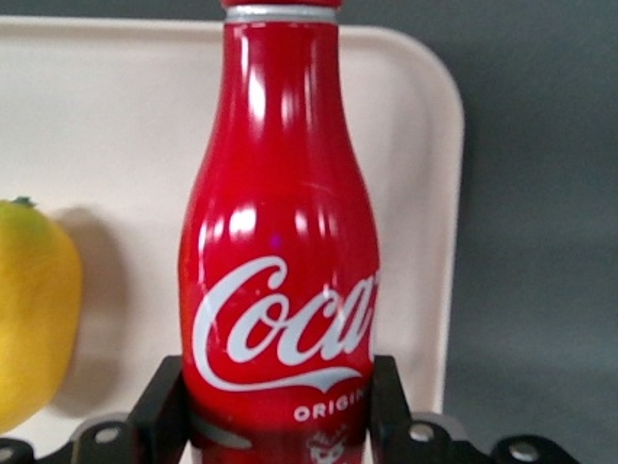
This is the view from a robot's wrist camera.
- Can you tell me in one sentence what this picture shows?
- My black gripper fingers are on either side of a red Coca-Cola bottle, with a pale tray and a yellow fruit-like object behind.
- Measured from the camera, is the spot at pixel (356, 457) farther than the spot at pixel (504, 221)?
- no
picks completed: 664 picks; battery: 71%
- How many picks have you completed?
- 664 picks
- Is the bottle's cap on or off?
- The cap is on.
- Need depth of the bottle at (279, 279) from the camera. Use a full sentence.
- The camera sees the bottle at (279, 279) at a depth of 11.3 cm.
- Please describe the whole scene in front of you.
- A shiny red bottle with white lettering is in the middle of my view, between two black gripper fingers. Behind it is a cream-coloured tray with rounded corners, on a dark grey surface. A yellow, fruit-like object with a bit of green at the top is partly visible on the left.
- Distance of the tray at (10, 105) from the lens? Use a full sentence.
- The tray at (10, 105) is at a depth of 22.1 cm.
